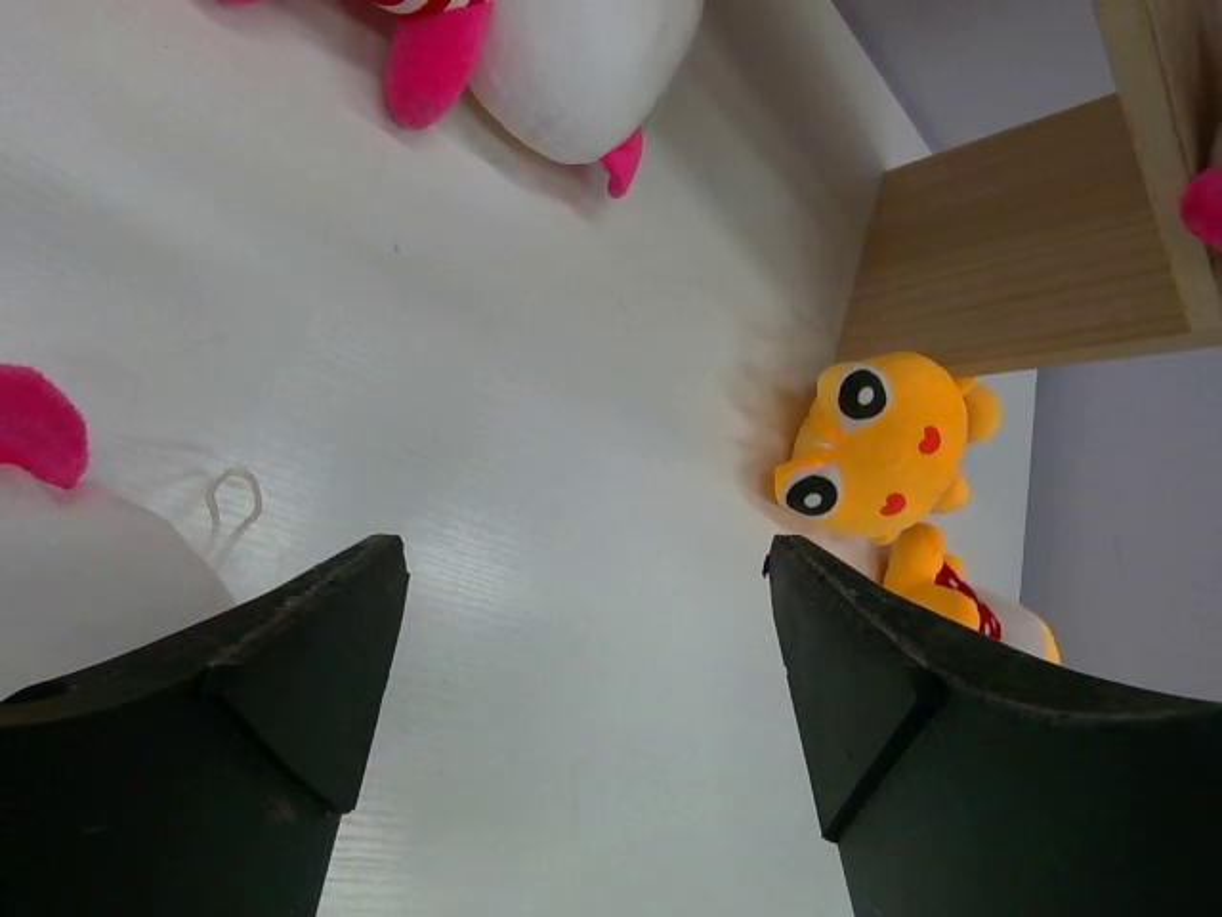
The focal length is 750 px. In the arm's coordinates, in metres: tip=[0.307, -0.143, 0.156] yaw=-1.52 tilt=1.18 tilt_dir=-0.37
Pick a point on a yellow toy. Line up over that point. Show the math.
Yellow toy: at (892, 421)
Going straight down, the gripper lands at: (297, 555)
Offset right in the picture ≈ 0.287 m
Offset up in the picture ≈ 0.071 m
Picture right, in the arm's axes = (cos(yaw), sin(yaw)) = (cos(-1.52), sin(-1.52)) = (0.051, -0.999)
Picture up, in the arm's axes = (-sin(yaw), cos(yaw)) = (0.999, 0.051)
Move = offset right * picture right + offset up * picture up = 0.287 * (0.051, -0.999) + 0.071 * (0.999, 0.051) = (0.086, -0.283) m
Target = tip + move = (0.307, -0.143) + (0.086, -0.283) = (0.393, -0.426) m
Length of the move = sqrt(0.086^2 + (-0.283)^2) = 0.296 m
Lined up already (within 0.02 m)? 0.296 >= 0.02, so no
